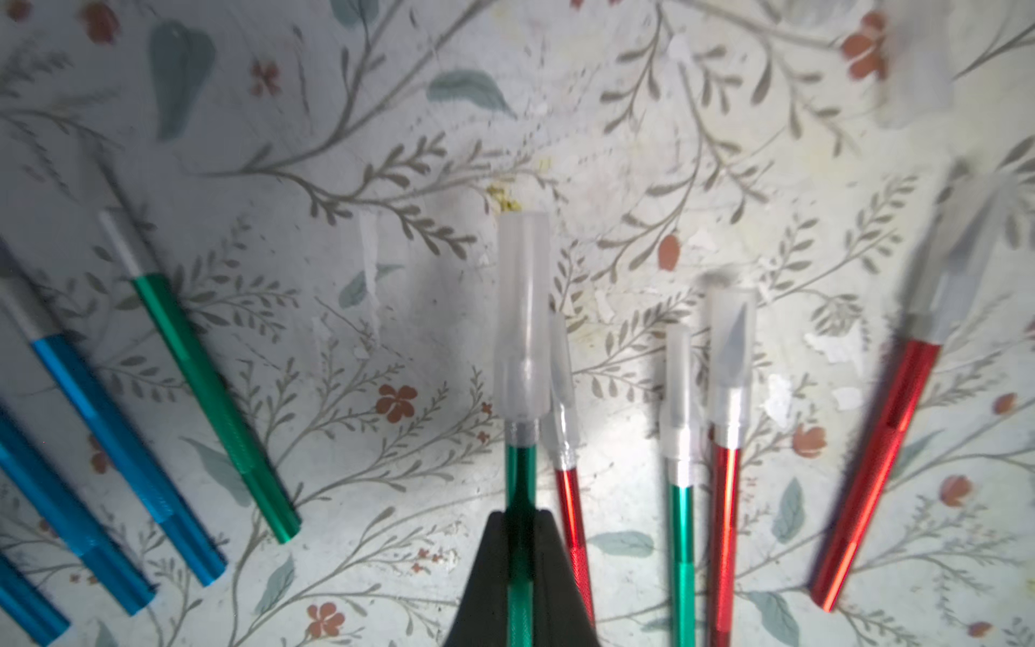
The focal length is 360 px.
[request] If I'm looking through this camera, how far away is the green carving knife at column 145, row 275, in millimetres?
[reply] Looks like 114 millimetres.
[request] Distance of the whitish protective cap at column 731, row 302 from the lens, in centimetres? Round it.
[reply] It's 12 centimetres away.
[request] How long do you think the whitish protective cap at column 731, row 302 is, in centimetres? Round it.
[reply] Estimated 5 centimetres.
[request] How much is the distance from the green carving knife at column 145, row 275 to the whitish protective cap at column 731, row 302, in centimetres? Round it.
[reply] Looks like 19 centimetres.
